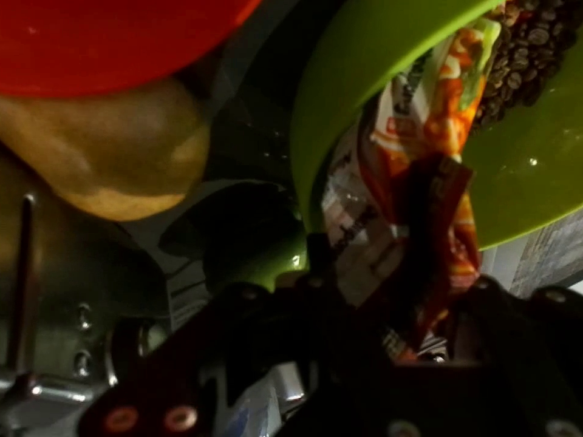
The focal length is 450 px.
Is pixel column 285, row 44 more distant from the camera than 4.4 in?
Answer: yes
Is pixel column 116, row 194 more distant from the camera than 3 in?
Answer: yes
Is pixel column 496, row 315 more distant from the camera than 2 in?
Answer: yes
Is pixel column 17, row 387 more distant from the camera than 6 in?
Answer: no
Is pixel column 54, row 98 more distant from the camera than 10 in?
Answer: no
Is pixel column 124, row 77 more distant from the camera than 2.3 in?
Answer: yes
